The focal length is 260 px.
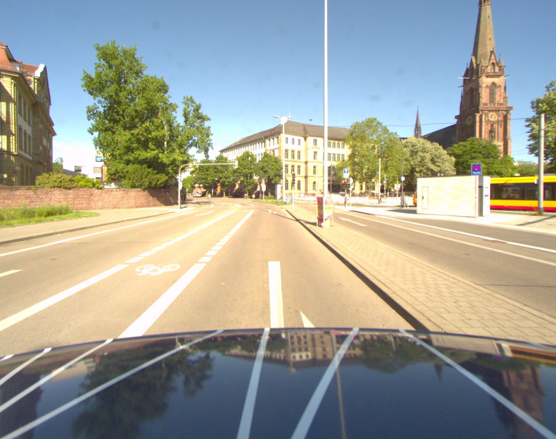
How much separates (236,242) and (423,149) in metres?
70.2

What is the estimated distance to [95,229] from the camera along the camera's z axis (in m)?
13.8

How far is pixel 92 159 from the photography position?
73.6 meters

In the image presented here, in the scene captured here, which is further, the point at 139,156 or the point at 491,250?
the point at 139,156

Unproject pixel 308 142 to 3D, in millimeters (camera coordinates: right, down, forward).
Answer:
(8960, -23506, 78636)

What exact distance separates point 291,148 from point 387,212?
5749 centimetres

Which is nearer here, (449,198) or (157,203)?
(449,198)

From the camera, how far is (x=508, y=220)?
1759cm

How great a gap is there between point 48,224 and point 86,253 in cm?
930

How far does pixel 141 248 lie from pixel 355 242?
6946 millimetres

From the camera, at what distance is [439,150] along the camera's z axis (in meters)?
64.4

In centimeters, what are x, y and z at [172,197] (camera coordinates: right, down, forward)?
(-1525, -322, 3673)

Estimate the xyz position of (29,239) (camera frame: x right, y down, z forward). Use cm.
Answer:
(-988, 76, 1010)

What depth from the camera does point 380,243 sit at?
348 inches

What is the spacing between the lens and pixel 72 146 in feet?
231

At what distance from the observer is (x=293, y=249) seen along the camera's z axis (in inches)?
321

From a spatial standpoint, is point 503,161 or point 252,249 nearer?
point 252,249

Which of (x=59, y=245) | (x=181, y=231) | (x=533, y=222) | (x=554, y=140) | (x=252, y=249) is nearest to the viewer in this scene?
(x=252, y=249)

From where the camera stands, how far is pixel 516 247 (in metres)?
8.99

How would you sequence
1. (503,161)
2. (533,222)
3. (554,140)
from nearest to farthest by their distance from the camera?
(533,222) → (554,140) → (503,161)

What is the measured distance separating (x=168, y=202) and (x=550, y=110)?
61.6m

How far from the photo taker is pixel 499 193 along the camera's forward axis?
27.7m

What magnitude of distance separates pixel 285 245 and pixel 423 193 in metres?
15.8
